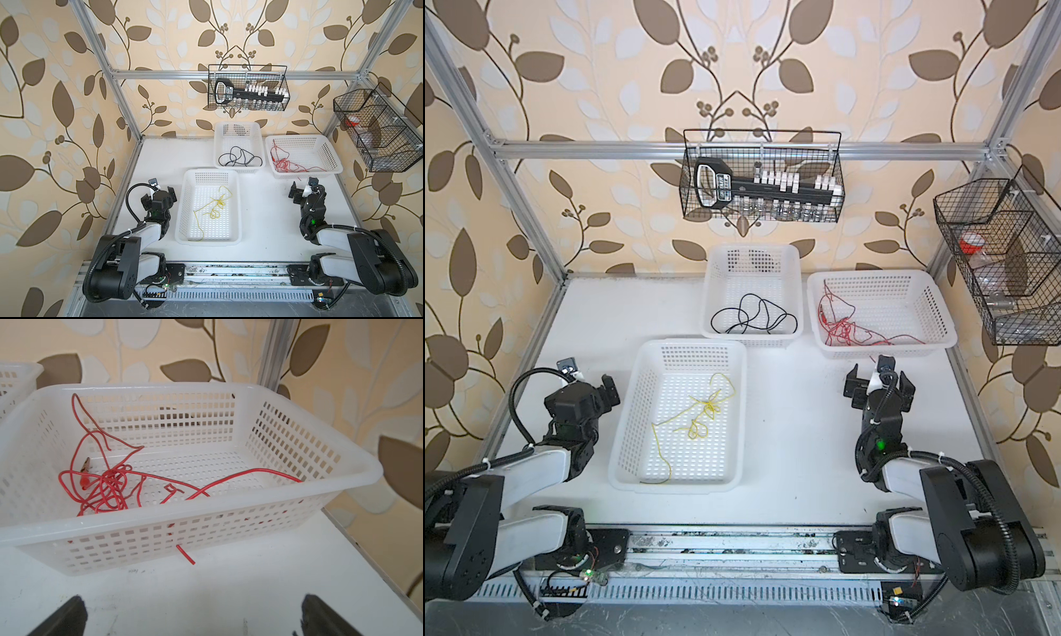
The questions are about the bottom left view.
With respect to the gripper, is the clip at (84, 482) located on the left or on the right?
left
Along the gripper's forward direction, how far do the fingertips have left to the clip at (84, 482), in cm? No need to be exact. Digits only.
21
